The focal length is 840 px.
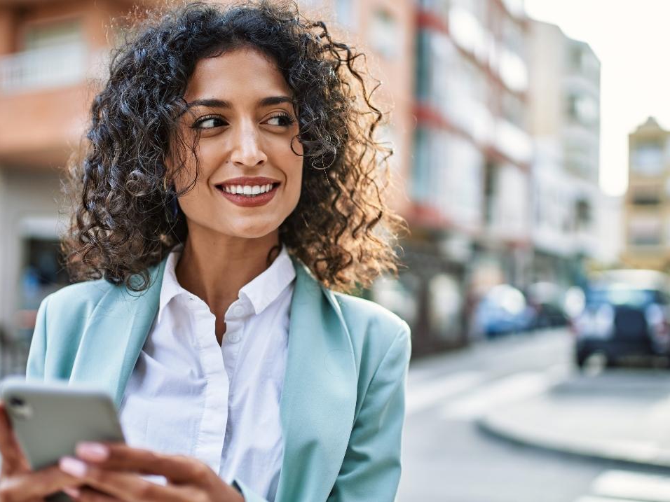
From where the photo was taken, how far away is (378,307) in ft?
6.55

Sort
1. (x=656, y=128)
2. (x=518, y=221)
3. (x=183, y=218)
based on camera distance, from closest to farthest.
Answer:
(x=183, y=218) < (x=518, y=221) < (x=656, y=128)

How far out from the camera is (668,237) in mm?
63576

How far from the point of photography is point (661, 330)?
50.4 ft

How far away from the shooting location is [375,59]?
2.51 m

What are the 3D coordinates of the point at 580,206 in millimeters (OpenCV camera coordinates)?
(15439, -2777, 52864)

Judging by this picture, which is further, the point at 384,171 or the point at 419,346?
the point at 419,346

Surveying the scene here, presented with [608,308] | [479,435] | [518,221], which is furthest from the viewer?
[518,221]

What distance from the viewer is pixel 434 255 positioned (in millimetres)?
19256

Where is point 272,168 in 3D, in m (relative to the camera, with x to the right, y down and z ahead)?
(-0.14, -0.18, 1.86)

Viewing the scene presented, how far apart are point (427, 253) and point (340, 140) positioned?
665 inches

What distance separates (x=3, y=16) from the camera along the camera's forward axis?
17040 millimetres

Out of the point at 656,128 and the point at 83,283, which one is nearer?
the point at 83,283

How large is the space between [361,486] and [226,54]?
3.22ft

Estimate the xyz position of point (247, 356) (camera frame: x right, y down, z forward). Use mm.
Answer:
(-195, 235, 1871)

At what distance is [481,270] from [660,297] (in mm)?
19685

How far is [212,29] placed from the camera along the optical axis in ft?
6.23

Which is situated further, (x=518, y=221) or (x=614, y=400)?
(x=518, y=221)

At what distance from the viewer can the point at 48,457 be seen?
1.30 meters

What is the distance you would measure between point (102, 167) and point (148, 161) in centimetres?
18

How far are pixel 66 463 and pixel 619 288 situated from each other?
1569 centimetres

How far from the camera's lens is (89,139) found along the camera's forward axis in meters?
2.19

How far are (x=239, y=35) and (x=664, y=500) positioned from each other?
583 centimetres
